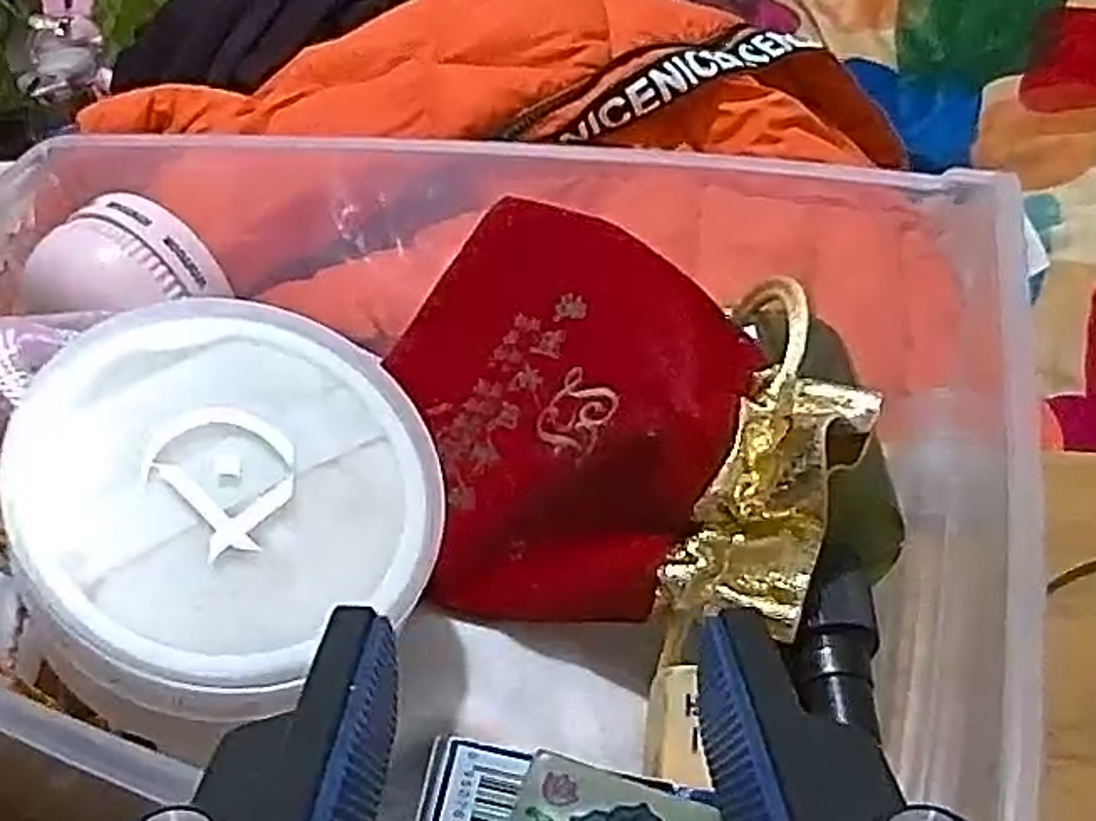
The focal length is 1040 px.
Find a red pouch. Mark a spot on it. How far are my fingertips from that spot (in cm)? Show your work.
Where the fingertips would meet: at (542, 671), depth ≈ 12.9 cm
Red pouch: at (573, 431), depth ≈ 16.9 cm
Ahead = object depth - fingertip depth = 16.9 - 12.9 = 4.0 cm
Right of the fingertips ≈ 0.5 cm
Down from the fingertips ≈ -2.9 cm
Straight-line distance = sqrt(ahead^2 + right^2 + down^2) = sqrt(4.0^2 + 0.5^2 + (-2.9)^2) = 5.0 cm
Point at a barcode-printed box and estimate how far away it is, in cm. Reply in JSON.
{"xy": [481, 800], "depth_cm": 14.1}
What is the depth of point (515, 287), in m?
0.194
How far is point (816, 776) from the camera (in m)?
0.086
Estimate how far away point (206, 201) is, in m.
0.261
